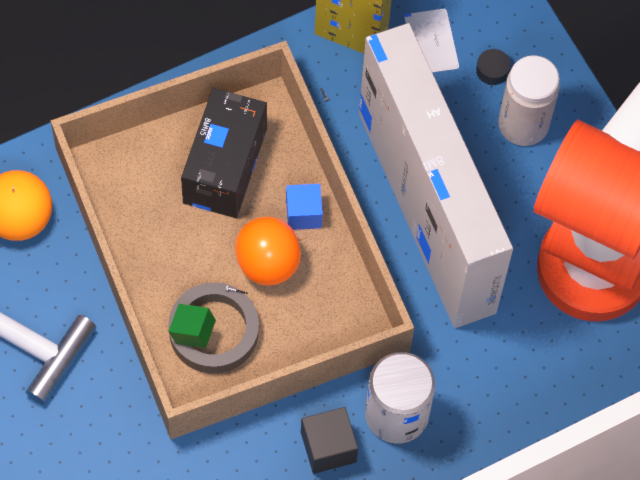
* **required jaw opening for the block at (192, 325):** 5 centimeters
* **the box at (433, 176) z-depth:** 256 centimeters
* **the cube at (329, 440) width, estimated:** 6 centimeters
